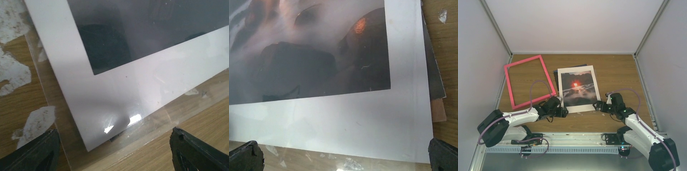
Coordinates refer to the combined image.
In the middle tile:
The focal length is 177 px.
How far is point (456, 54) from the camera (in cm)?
11.4
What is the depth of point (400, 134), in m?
0.13
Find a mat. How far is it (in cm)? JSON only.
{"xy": [335, 125], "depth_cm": 15.7}
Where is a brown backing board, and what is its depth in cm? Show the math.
Location: (438, 109)
Opposite edges: (436, 99), (439, 121)
Size in pixels = √((439 - 436)² + (121 - 99)²) = 22 px
Real size ≈ 1.5 cm
Distance = focal length · real size / size in pixels = 177 · 1.5 / 22 = 12.1 cm
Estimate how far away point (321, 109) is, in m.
0.17
